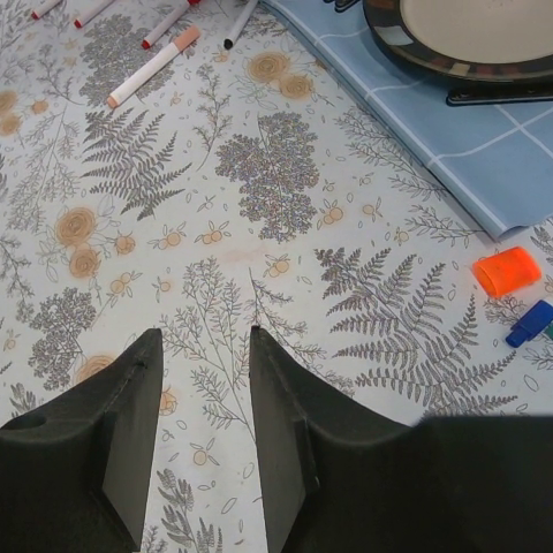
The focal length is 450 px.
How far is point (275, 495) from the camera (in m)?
0.089
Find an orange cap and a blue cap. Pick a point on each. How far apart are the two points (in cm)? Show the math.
Orange cap: at (510, 270), depth ≈ 29.1 cm
Blue cap: at (540, 313), depth ≈ 27.6 cm
Gap across the image ≈ 2.9 cm
Depth gap = 29.1 − 27.6 = 1.5 cm
Distance = √(gap across the image² + depth gap²) = √(2.9² + 1.5²) = 3.3 cm
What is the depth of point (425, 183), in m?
0.343
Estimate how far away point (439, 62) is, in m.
0.357
